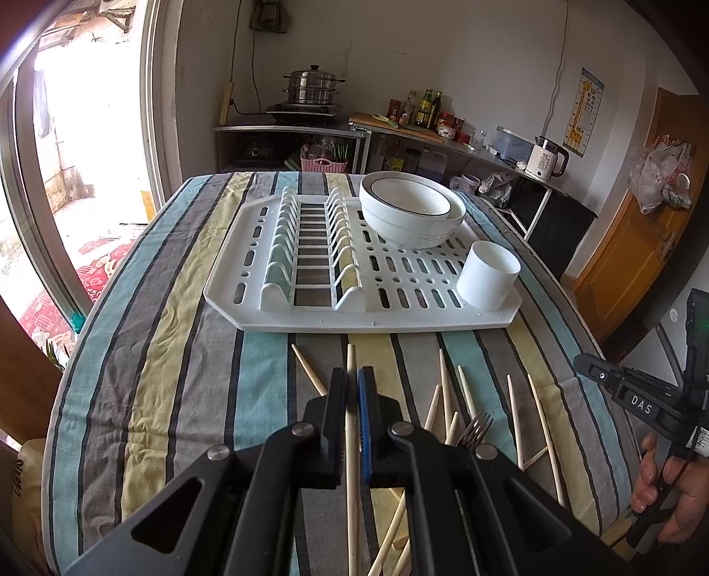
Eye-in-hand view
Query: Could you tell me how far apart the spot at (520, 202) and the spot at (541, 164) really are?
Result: It comes to 47.1 centimetres.
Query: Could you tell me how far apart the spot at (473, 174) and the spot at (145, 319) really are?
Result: It comes to 182.2 centimetres.
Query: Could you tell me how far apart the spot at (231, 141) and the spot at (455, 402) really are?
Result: It comes to 149.5 centimetres.
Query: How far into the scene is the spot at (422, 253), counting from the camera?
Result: Looks like 38.3 centimetres.
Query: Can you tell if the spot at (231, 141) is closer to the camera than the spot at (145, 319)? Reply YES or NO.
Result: NO
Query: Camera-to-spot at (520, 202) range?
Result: Looks like 143.6 centimetres.
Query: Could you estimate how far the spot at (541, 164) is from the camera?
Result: The spot at (541, 164) sits about 98.9 centimetres away.
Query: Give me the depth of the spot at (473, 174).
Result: Maybe 148.3 centimetres.
